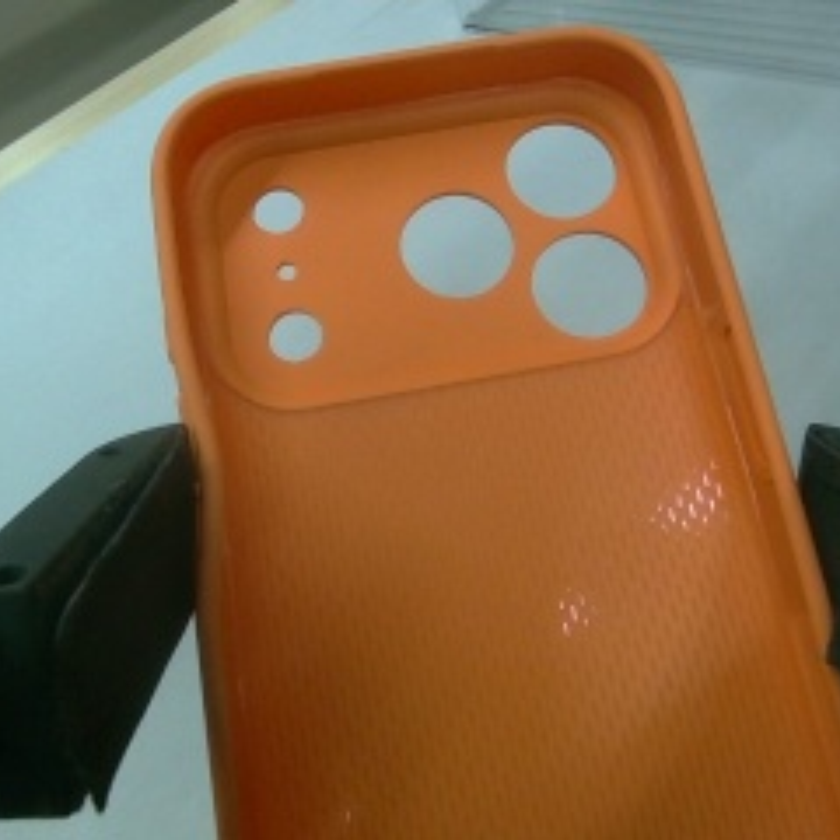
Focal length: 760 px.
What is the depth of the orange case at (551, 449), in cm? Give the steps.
Real size ≈ 6.7 cm
Opposite edges: (204, 485), (775, 427)
Size in the image = sqrt((775 - 204)^2 + (485 - 427)^2) = 574 px
Depth = focal length * real size / size in the image = 760 * 6.7 / 574 = 8.9 cm
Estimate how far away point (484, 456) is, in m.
0.096
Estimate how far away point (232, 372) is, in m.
0.099
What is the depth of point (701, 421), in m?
0.095
